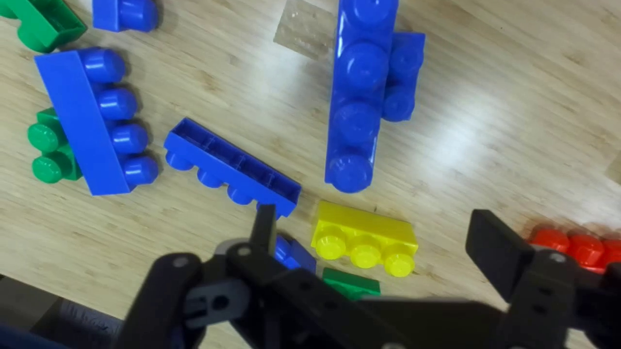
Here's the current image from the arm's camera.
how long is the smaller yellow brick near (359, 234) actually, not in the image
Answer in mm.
~94 mm
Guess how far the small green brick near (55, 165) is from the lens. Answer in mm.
~316 mm
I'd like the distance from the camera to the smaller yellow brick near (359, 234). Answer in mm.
~323 mm
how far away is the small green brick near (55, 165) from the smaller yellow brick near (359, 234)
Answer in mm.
~278 mm
